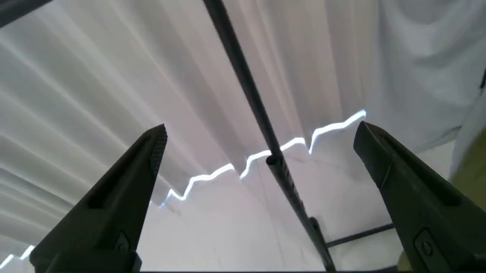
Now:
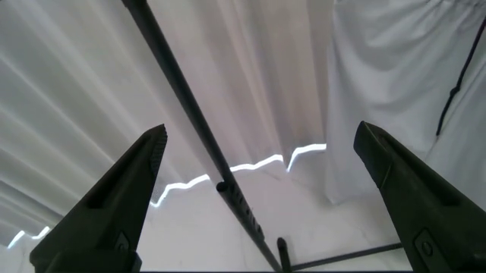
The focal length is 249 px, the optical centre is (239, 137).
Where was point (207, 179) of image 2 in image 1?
[231, 168]
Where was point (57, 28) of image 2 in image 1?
[77, 29]
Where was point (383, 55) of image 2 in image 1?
[426, 9]
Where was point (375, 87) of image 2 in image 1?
[416, 44]
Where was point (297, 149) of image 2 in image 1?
[316, 130]
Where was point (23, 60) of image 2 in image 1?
[46, 65]
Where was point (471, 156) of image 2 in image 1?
out of view
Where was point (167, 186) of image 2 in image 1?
[191, 178]
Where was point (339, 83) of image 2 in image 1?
[374, 46]
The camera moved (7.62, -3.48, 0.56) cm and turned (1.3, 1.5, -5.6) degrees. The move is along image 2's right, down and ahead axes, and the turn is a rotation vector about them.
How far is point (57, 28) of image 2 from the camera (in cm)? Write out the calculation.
Match in image 1: (77, 29)
Lens distortion: small
Without the rotation = (77, 29) rotated by (-1.3, -1.5, 5.6) degrees = (81, 18)
Parallax in x = 81 − 57 = 24 px
Pixels from centre = 81 − 239 = -158 px
Depth = (focal length × move right − pixels from centre × move ahead) / parallax = (249 × 7.62 − (-158) × 0.56) / 24 = (1897.38 − (-88.48)) / 24 = 1985.86 / 24 = 82.7 cm
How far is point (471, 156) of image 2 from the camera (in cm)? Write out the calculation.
Match in image 1: out of view, so can't triangulate
Depth by eye ≈ 40.2 cm
